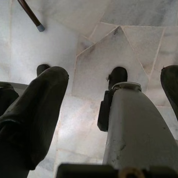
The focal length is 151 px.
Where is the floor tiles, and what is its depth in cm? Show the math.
Pixel: (126, 44)
Endpoints: (72, 91), (136, 56)
Span in pixels = sqrt((136 - 72)^2 + (91 - 56)^2) = 73 px
True span: about 29.7 cm
Depth = focal length * true span / span in pixels = 151 * 29.7 / 73 = 61.4 cm
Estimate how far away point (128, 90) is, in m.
0.229
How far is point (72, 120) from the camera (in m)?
0.654
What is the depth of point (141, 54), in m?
0.590
